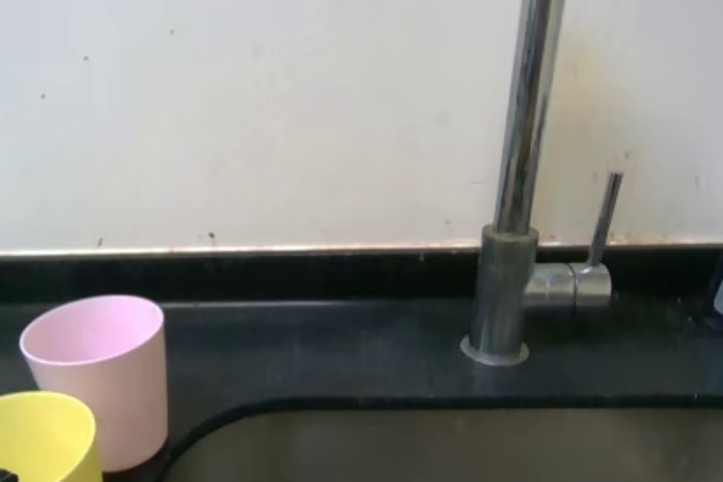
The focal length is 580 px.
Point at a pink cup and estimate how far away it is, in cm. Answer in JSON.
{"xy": [90, 344], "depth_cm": 33.9}
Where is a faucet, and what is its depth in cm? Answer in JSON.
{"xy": [519, 283], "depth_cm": 37.1}
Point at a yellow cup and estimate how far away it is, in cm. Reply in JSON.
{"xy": [25, 432], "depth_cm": 26.7}
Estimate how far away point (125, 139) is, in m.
0.462
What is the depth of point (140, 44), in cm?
43.0
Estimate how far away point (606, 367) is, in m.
0.385
